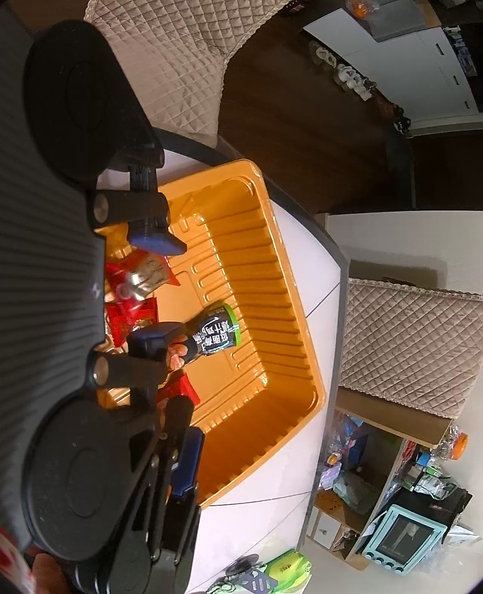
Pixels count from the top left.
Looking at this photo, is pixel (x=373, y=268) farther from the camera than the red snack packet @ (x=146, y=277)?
Yep.
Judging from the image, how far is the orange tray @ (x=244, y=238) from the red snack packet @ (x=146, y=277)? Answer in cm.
9.1
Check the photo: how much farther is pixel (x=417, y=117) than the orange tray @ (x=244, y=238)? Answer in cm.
166.5
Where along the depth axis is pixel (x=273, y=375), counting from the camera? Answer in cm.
31.7
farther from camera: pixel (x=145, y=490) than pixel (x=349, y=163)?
Nope.
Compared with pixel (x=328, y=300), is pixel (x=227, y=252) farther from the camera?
Nope.
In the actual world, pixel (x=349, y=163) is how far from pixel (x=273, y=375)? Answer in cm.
169.0
